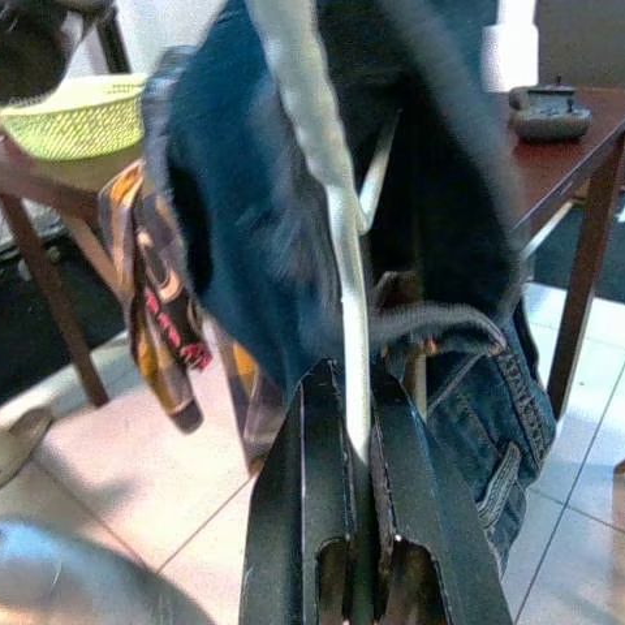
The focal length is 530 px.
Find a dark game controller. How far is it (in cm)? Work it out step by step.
Pixel: (548, 113)
Endpoints: (511, 114), (588, 109)
Apparent size = √((588 - 511)² + (114 - 109)²) = 77 px
True size ≈ 10.5 cm
Distance = focal length · true size / apparent size = 530 · 10.5 / 77 = 72.3 cm
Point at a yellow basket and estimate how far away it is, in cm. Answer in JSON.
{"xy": [87, 117], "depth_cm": 80.4}
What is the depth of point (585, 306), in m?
1.066
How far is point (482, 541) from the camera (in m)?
0.069
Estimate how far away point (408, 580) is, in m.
0.064
